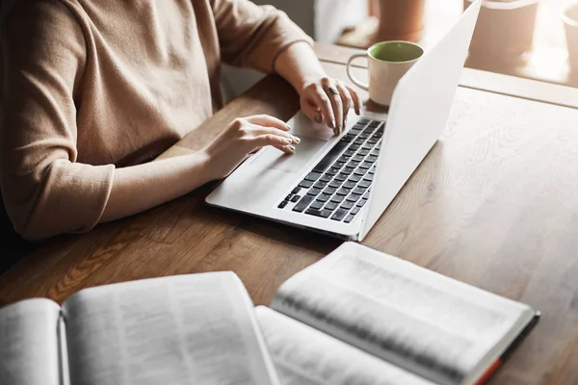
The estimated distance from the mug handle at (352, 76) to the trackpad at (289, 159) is 0.31 m.
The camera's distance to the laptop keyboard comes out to 1.76 m.
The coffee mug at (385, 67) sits 1.93 m from the camera.
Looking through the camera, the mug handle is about 2.07 m away.
